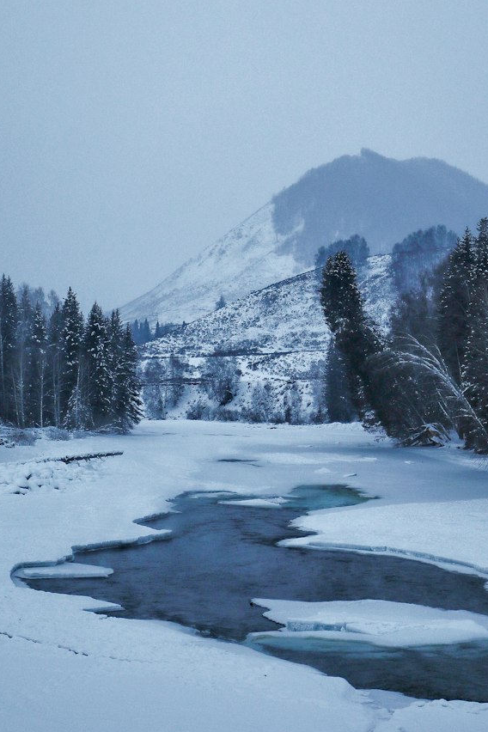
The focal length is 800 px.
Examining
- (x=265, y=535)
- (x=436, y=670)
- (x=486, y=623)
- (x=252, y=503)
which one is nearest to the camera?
(x=436, y=670)

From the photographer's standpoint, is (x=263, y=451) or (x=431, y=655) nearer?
(x=431, y=655)

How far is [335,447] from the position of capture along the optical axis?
68.1 metres

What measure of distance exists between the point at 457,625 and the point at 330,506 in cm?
1844

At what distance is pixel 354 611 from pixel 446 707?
547 centimetres

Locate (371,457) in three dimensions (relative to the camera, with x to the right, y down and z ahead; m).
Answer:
(8.73, 6.11, 56.17)

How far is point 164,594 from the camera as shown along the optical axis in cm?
1753

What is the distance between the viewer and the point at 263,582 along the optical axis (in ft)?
62.1

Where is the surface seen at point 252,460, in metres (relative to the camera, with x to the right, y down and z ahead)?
(0.59, 6.20, 55.96)

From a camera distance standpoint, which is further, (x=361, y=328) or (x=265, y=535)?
(x=361, y=328)

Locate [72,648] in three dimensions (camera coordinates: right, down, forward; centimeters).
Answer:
(-241, 393, 1227)

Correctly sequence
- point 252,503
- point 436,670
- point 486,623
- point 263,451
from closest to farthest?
point 436,670, point 486,623, point 252,503, point 263,451

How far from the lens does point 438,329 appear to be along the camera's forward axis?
214 feet

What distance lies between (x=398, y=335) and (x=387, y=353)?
602 cm

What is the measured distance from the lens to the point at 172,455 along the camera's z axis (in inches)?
2293

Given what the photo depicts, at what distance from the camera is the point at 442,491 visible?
116ft

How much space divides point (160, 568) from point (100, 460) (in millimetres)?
30041

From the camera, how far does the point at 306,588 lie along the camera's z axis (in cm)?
1823

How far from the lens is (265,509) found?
33062mm

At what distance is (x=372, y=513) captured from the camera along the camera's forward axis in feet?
93.7

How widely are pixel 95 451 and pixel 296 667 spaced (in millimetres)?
50945

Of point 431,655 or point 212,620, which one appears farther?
point 212,620

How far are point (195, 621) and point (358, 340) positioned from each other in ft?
174
